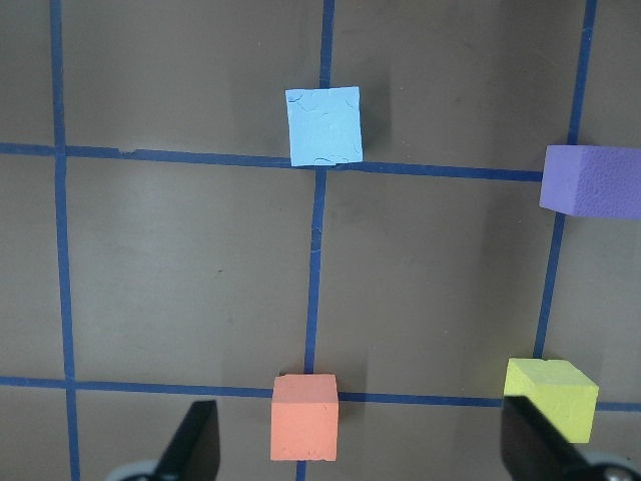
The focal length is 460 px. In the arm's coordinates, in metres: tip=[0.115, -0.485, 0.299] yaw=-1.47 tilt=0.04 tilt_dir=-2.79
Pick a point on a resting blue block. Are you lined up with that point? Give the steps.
Resting blue block: pixel (324, 115)
Spot straight below the gripper: (332, 258)
Offset right in the image ≈ -0.007 m
Offset up in the image ≈ 0.130 m
Image right, in the arm's axes = (cos(yaw), sin(yaw)) = (cos(-1.47), sin(-1.47)) = (0.101, -0.995)
Image up, in the arm's axes = (-sin(yaw), cos(yaw)) = (0.995, 0.101)
Move = offset right × image right + offset up × image up = -0.007 × (0.101, -0.995) + 0.130 × (0.995, 0.101) = (0.129, 0.020) m
Goal = tip + move = (0.115, -0.485) + (0.129, 0.020) = (0.244, -0.465) m
Distance to move = √(0.129² + 0.020²) = 0.131 m
Lined up (within 0.02 m)? 0.131 ≥ 0.02, so no
